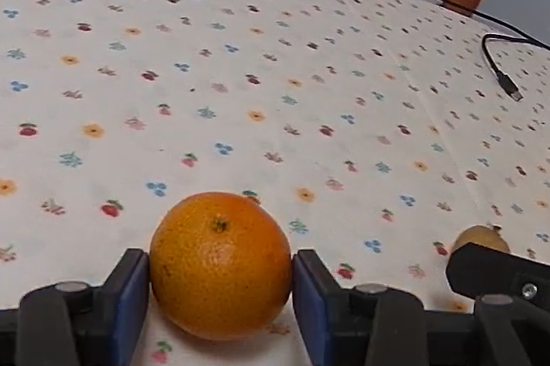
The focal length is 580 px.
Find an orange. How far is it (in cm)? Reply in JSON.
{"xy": [220, 266], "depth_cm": 13.9}
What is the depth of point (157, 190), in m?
0.21
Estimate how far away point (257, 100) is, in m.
0.28
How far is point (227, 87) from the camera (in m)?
0.28
